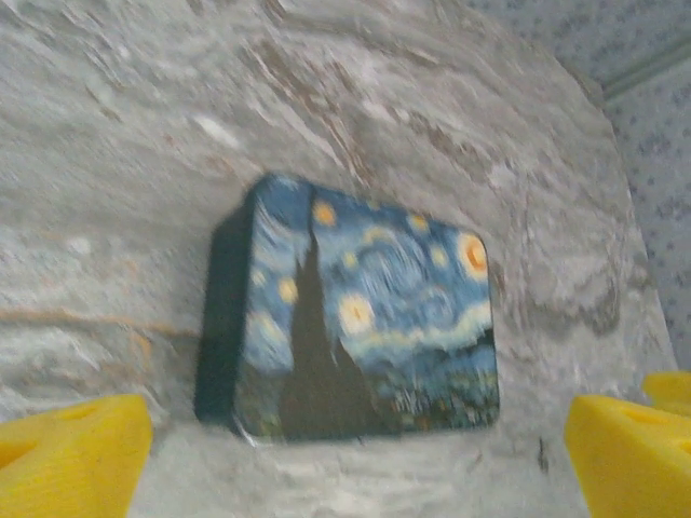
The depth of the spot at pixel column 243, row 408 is 177mm.
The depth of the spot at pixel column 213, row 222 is 268mm.
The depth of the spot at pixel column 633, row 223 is 655mm.
